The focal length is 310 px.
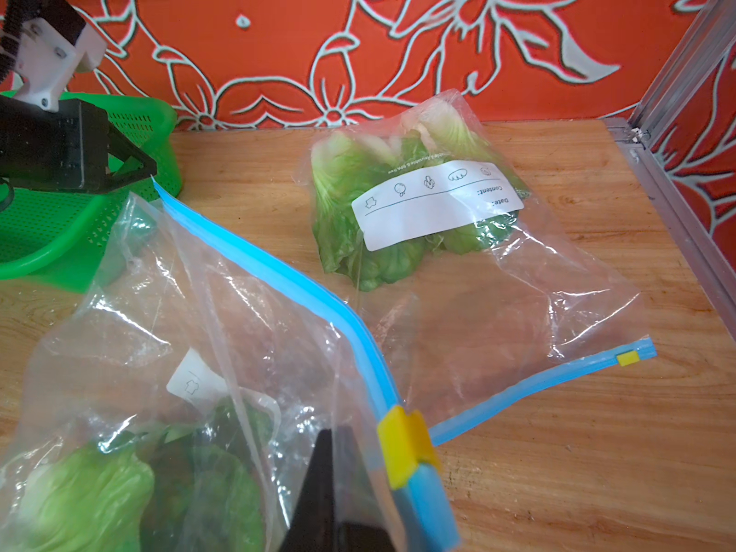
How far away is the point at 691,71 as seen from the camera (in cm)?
43.5

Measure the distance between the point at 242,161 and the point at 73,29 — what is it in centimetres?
23.5

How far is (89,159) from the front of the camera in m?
0.230

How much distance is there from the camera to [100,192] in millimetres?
245

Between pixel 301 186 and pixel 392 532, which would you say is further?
pixel 301 186

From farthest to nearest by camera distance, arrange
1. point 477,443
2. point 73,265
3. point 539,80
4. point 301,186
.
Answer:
point 539,80
point 301,186
point 73,265
point 477,443

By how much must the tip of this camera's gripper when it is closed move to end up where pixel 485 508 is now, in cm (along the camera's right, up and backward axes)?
(9.2, -10.6, -13.9)

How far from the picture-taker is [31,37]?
20.5 centimetres

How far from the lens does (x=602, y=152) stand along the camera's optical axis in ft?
1.447

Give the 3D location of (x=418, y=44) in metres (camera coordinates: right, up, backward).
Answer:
(0.069, 0.303, -0.437)

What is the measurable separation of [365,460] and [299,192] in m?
0.381

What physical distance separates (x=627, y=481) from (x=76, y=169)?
1.557 feet

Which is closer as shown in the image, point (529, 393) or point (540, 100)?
point (529, 393)

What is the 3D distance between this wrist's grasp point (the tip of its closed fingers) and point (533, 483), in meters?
0.217

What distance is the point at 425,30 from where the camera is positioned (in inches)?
16.79

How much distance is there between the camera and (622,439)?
0.259 meters

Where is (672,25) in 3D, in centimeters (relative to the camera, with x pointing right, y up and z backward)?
(39.0, 30.1, -43.6)

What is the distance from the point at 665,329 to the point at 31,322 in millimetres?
648

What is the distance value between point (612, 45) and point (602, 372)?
16.89 inches

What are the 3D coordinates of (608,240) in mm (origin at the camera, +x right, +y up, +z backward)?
(257, 37, -363)

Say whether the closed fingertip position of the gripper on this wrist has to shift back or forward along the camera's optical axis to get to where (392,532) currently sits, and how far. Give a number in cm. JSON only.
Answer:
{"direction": "back", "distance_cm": 3.2}

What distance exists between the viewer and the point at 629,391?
279 millimetres

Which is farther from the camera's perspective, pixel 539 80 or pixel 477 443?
pixel 539 80

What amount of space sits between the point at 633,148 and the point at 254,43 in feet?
1.846

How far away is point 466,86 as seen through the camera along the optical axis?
488 mm

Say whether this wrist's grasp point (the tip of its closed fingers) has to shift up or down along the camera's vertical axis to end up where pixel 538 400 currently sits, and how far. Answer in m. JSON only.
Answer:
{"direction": "down", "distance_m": 0.047}

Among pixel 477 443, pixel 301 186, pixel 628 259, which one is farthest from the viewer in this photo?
pixel 301 186
